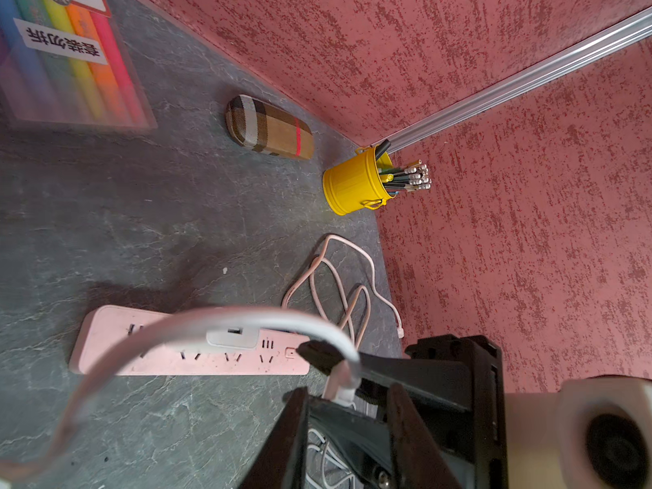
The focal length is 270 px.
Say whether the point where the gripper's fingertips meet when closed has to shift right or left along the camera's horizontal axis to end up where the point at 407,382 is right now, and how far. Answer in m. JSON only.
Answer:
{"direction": "right", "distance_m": 0.029}

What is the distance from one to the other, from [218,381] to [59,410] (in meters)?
0.12

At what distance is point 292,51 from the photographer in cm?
43.2

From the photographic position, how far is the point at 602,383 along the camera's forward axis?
0.247ft

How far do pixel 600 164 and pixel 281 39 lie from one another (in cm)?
64.0

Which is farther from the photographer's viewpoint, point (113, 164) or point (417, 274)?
point (417, 274)

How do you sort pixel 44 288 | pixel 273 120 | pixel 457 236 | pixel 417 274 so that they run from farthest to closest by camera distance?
pixel 417 274 > pixel 457 236 > pixel 273 120 > pixel 44 288

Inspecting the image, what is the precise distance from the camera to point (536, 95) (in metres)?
0.57

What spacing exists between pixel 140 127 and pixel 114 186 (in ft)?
0.19

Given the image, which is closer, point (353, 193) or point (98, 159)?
point (98, 159)

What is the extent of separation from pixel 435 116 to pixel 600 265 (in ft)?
1.54

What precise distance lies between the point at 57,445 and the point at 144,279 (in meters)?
0.11

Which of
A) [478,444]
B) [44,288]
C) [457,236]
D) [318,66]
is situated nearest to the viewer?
[478,444]

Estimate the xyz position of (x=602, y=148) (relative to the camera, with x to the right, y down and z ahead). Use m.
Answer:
(0.557, -0.181, 0.505)

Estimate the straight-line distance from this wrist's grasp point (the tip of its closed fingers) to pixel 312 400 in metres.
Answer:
0.03

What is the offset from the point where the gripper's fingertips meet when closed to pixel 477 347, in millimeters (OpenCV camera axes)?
(72, 1, 44)

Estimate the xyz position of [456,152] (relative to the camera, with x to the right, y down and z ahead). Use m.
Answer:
(0.333, -0.220, 0.671)

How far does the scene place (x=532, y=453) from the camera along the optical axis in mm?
112

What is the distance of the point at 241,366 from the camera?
283 mm

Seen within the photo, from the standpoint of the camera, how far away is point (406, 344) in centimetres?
73.4

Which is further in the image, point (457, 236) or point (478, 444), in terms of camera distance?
point (457, 236)

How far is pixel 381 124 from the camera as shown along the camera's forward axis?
680 mm

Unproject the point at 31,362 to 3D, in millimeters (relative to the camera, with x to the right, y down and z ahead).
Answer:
(-191, 72, 196)

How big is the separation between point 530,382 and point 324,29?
754mm

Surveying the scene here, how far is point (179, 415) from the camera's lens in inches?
10.07

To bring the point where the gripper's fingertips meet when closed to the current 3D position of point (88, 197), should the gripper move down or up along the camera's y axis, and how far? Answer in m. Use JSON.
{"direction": "up", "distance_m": 0.085}

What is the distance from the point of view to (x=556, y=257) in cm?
54.6
